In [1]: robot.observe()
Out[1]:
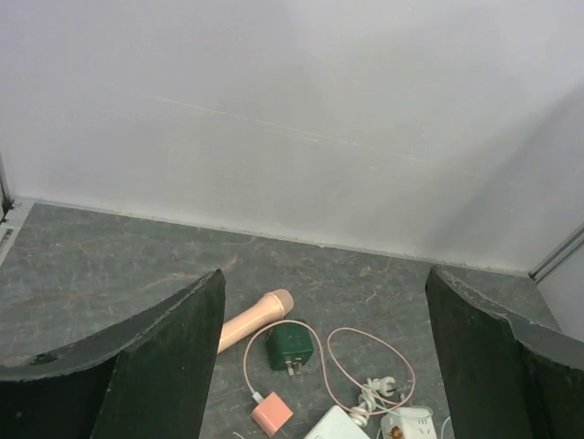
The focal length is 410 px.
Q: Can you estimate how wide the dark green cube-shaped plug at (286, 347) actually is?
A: Around 7.2 cm.
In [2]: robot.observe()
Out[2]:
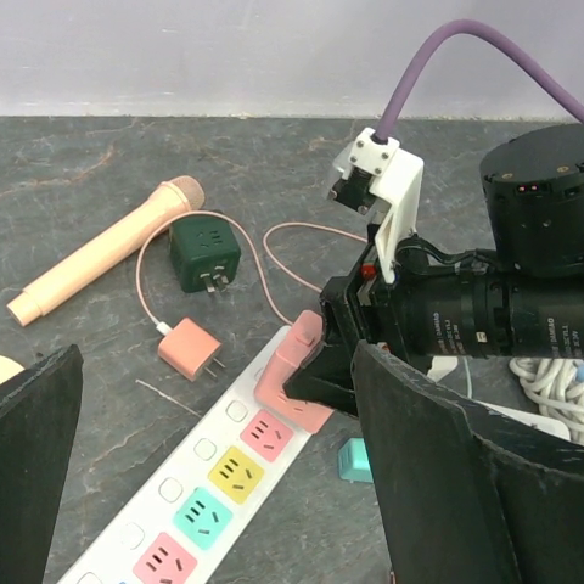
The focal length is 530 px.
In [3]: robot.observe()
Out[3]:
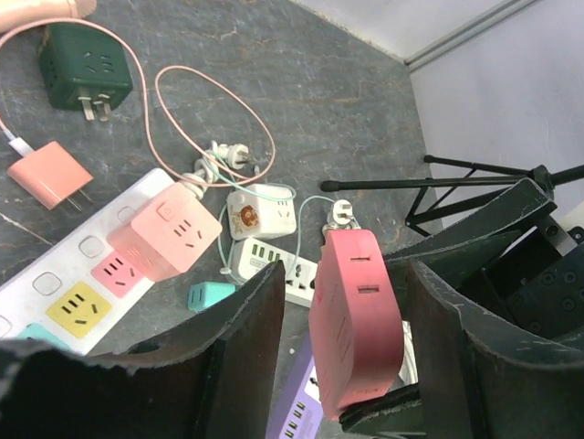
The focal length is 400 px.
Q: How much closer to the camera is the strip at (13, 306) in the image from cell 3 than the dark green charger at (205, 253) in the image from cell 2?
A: 20.9 cm.
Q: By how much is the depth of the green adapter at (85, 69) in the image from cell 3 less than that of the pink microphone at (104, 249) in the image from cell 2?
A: 17.6 cm.
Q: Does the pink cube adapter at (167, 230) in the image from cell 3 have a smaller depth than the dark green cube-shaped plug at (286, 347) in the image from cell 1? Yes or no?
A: Yes.
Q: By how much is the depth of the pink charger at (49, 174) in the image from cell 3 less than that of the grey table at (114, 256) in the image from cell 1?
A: 34.2 cm.
